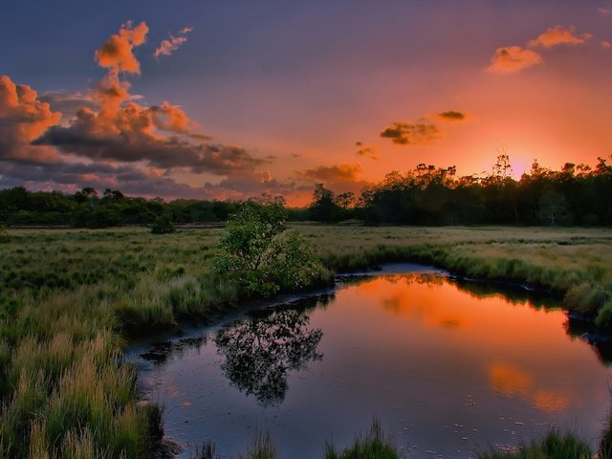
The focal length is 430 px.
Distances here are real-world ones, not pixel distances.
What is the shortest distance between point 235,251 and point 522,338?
11364mm

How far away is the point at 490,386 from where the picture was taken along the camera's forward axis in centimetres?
942

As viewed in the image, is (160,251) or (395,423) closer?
(395,423)

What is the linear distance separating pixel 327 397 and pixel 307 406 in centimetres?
61

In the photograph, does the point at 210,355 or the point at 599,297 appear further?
the point at 599,297

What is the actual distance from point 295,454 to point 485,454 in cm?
274

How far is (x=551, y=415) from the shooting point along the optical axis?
802cm

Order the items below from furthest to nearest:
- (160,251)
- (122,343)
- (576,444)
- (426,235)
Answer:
(426,235)
(160,251)
(122,343)
(576,444)

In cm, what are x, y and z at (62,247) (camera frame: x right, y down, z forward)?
(-1813, 132, 3225)

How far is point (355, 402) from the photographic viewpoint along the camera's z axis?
862 centimetres

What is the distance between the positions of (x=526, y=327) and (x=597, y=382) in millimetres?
5098

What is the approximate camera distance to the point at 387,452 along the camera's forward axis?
558cm

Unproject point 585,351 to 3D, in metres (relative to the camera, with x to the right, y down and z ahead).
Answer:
(7.81, 3.40, 12.08)

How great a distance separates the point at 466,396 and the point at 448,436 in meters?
1.92

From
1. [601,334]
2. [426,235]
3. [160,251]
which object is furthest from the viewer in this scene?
[426,235]

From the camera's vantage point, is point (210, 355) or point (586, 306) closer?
point (210, 355)

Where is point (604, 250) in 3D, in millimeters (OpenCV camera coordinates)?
(20940, 1441, 30328)

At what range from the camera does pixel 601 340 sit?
12859 mm

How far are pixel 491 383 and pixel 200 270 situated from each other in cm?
1362

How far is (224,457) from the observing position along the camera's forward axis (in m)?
6.49

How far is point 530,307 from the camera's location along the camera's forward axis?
17938mm

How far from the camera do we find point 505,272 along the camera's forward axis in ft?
79.6

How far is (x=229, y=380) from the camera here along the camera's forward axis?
9.92m
